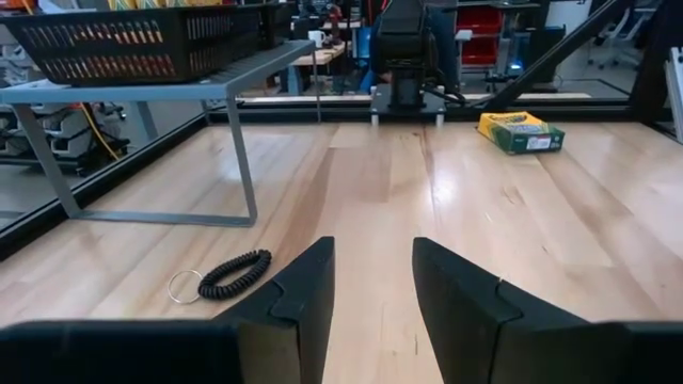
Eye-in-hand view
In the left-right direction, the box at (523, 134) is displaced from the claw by 21.9 cm to the right.
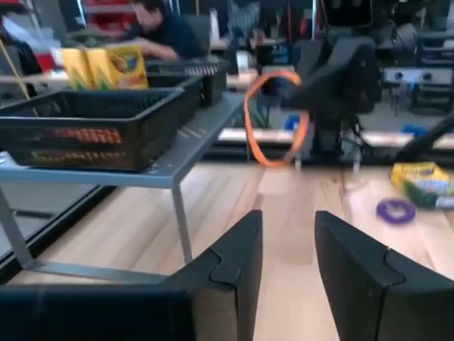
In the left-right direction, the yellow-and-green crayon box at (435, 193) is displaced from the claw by 23.7 cm to the right.
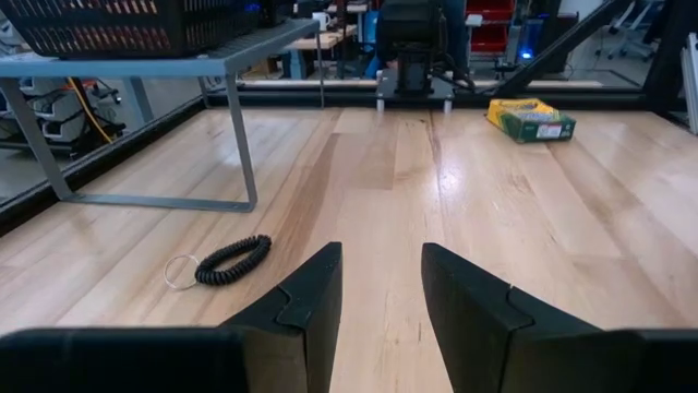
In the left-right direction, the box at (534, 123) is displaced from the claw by 21.7 cm to the right.
